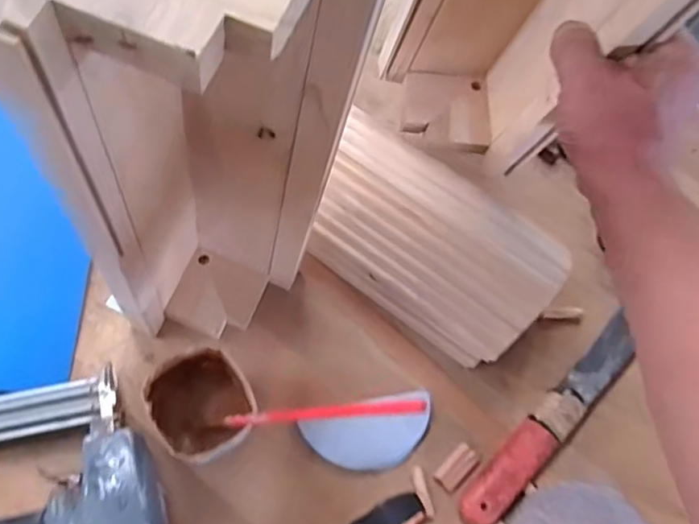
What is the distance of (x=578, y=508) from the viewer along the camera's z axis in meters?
0.515

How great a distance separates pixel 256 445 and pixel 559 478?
258 mm

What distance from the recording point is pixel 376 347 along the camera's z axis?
0.556 m

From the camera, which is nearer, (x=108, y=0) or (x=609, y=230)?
(x=108, y=0)

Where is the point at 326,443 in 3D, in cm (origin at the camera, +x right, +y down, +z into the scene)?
(-2.3, 15.4, 49.0)

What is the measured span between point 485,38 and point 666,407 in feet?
1.105

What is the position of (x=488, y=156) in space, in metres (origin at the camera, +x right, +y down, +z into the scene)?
(0.118, -0.094, 0.578)

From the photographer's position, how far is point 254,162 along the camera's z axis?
37.3 cm

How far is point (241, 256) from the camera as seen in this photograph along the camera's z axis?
515mm

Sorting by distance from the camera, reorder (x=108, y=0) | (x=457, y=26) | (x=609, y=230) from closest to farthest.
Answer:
(x=108, y=0) → (x=609, y=230) → (x=457, y=26)

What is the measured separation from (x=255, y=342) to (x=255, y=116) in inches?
10.18

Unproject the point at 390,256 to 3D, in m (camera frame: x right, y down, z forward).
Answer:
(0.029, -0.003, 0.513)

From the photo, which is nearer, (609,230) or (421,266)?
(609,230)

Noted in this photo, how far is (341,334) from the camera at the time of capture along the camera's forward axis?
1.817ft

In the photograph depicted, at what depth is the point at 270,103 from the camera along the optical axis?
32.0 cm

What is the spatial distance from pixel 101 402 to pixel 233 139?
0.248 m

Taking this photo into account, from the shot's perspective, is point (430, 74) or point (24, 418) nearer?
point (24, 418)

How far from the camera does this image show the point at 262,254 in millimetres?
499

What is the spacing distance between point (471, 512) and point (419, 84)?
37.9cm

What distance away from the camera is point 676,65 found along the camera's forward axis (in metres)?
0.390

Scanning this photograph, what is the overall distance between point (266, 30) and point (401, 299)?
1.156 ft

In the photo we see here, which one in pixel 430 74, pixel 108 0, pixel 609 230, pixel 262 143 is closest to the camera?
pixel 108 0

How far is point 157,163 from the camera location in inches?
13.39
